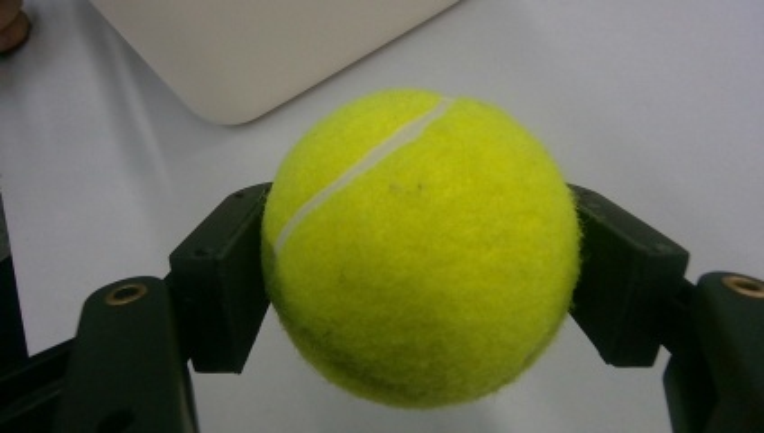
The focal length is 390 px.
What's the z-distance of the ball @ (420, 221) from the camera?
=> Around 0.066 meters.
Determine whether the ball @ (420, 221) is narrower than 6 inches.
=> Yes.
